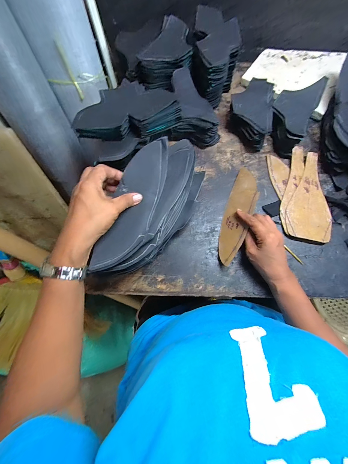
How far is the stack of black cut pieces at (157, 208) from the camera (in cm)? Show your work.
Edge pixels: (166, 137), (115, 272)
Actual span ≈ 25.1 cm
Span in pixels = sqrt((166 - 115)^2 + (272 - 137)^2) = 144 px
Focal length ≈ 200 px
Distance = focal length * actual span / span in pixels = 200 * 25.1 / 144 = 34.9 cm
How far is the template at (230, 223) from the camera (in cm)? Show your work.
Edge pixels: (251, 173), (221, 263)
Actual span ≈ 19.1 cm
Span in pixels = sqrt((251 - 221)^2 + (263 - 173)^2) = 95 px
Distance = focal length * actual span / span in pixels = 200 * 19.1 / 95 = 40.2 cm
